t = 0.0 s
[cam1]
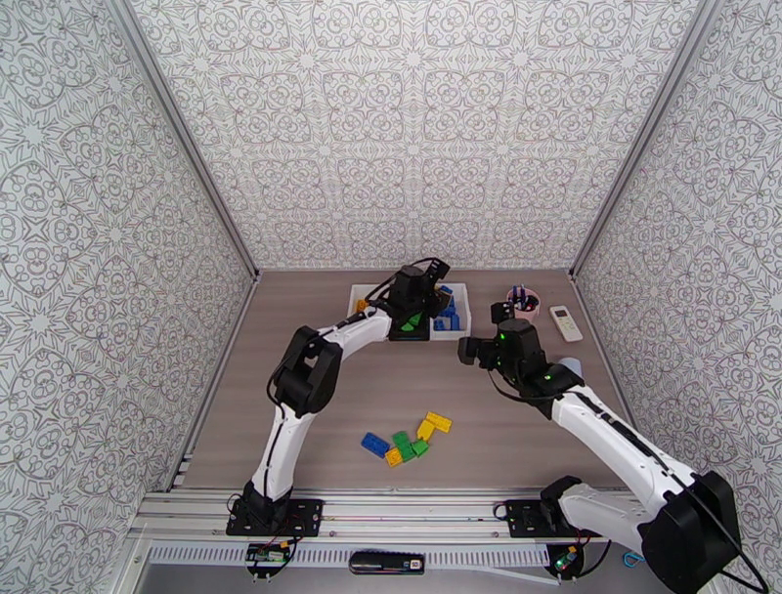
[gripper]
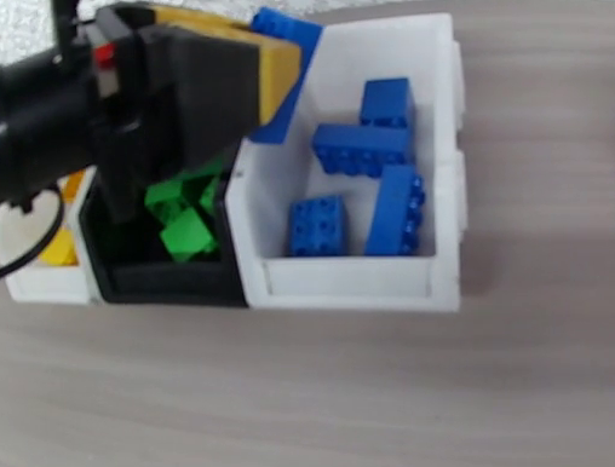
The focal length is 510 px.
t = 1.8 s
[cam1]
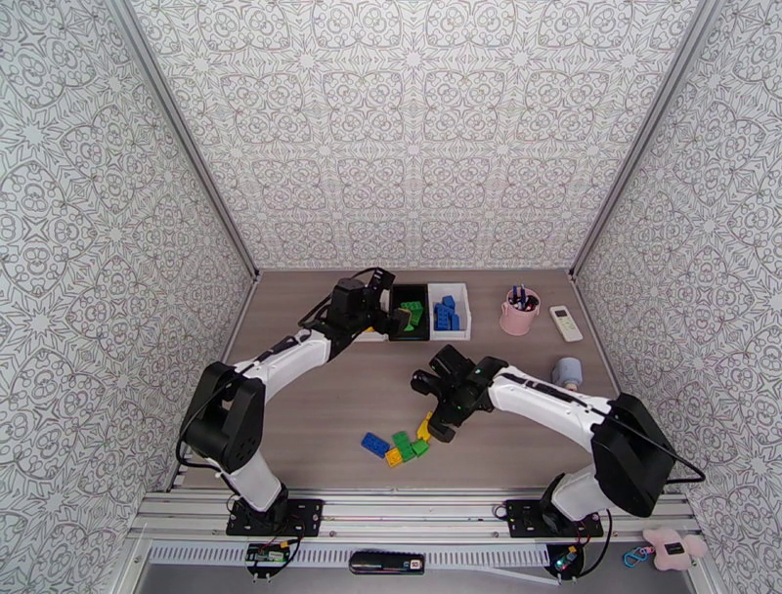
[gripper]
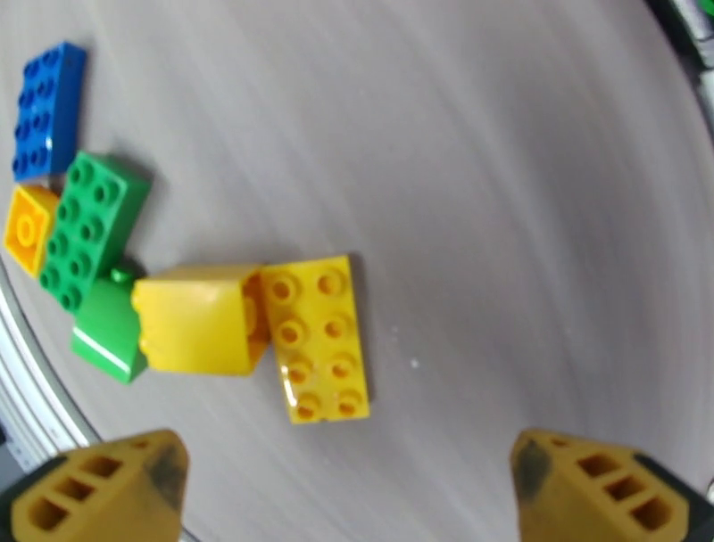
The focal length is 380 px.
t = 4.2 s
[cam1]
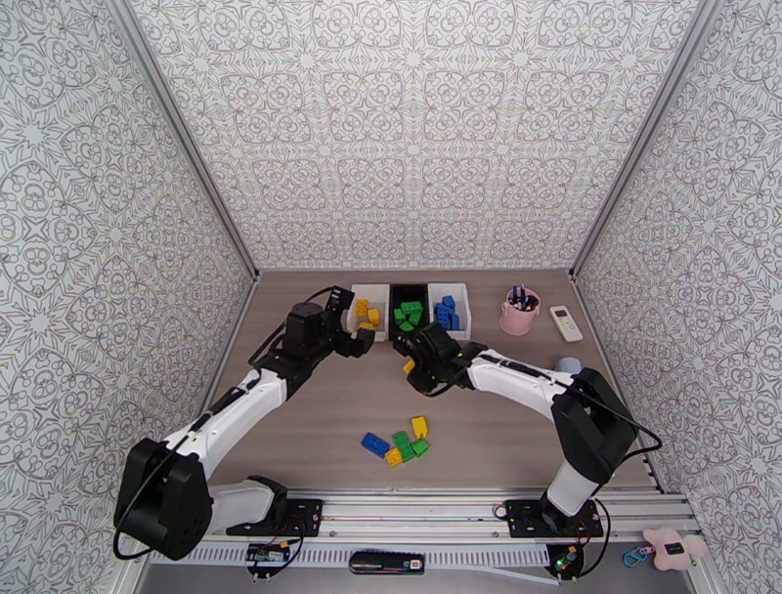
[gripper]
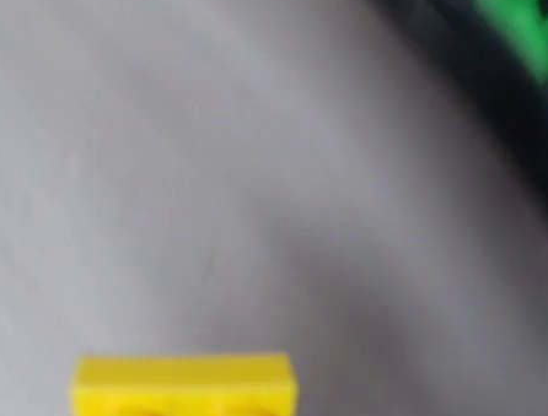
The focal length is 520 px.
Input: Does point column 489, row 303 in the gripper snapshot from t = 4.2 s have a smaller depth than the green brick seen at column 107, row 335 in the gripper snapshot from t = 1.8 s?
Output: no
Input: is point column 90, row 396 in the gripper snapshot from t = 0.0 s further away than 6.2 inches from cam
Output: yes
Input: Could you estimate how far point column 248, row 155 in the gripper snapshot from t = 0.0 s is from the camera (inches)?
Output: 11 inches
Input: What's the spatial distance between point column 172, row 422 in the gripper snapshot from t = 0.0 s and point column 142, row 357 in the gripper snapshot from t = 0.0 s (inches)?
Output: 2 inches
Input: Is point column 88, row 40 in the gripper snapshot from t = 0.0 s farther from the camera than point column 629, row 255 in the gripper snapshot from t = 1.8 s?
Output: yes
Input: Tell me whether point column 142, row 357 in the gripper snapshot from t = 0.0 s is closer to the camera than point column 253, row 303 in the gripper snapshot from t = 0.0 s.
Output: no
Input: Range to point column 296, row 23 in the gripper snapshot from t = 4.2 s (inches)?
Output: 7 inches
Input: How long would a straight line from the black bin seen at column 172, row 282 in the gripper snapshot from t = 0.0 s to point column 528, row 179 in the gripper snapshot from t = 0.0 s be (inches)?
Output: 9 inches
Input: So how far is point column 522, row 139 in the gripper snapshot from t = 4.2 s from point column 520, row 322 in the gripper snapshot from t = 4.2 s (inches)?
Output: 3 inches
